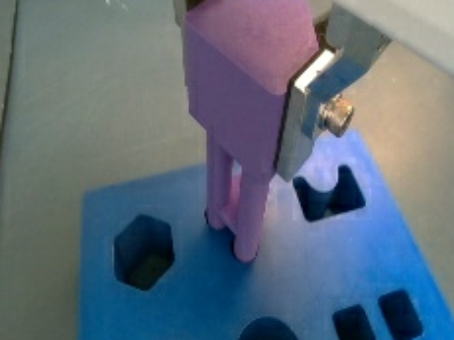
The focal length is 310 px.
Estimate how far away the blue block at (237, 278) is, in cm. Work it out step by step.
Real span: about 23.0 cm
Opposite edges: (81, 278), (431, 278)
Apparent span = 431 - 81 = 350 px
Distance = focal length * real span / apparent span = 310 * 23.0 / 350 = 20.4 cm
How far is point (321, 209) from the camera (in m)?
0.248
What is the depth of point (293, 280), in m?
0.200
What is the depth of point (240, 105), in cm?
14.2
